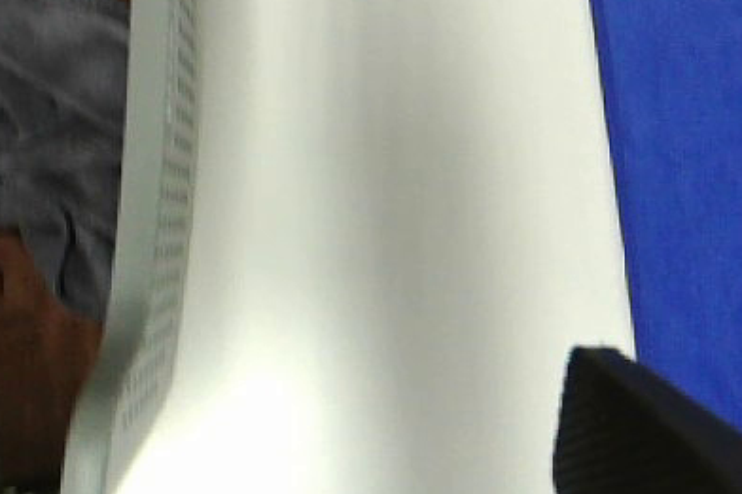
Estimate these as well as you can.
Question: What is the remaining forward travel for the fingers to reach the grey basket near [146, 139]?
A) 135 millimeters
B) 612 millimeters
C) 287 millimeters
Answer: A

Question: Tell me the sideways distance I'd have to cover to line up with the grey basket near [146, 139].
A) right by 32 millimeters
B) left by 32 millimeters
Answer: B

